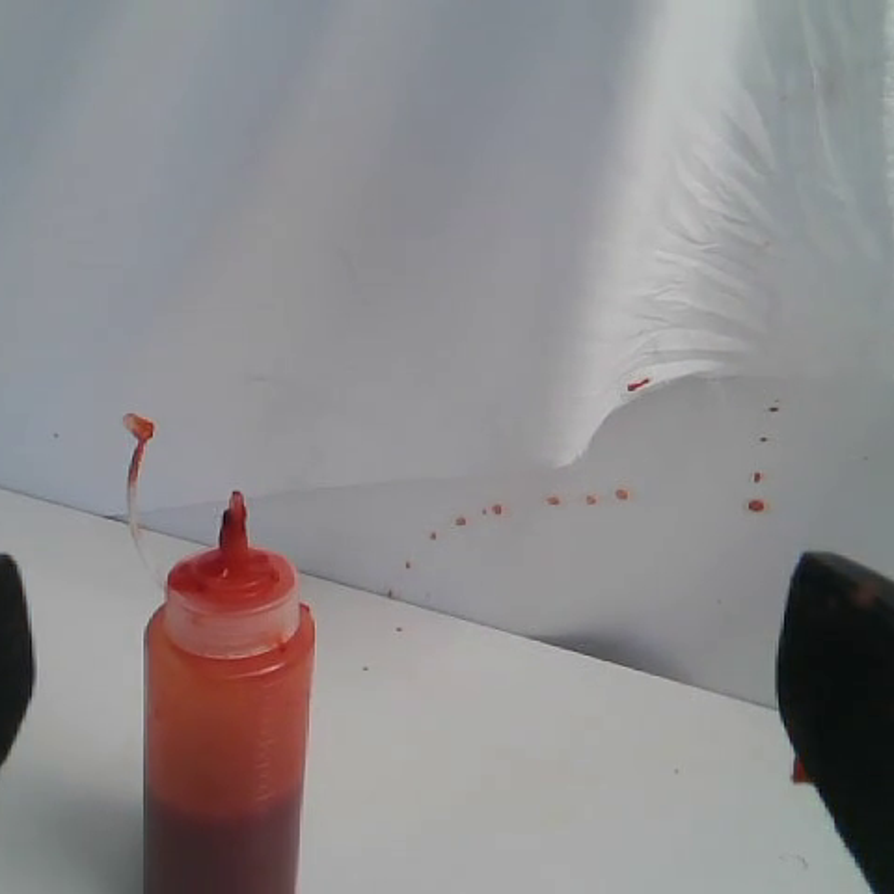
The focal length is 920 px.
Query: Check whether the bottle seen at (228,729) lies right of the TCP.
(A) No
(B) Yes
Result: (A)
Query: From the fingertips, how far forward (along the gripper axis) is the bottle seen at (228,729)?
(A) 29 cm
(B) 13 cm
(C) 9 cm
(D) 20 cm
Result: (D)
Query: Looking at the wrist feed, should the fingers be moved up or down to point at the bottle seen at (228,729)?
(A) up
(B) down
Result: (B)
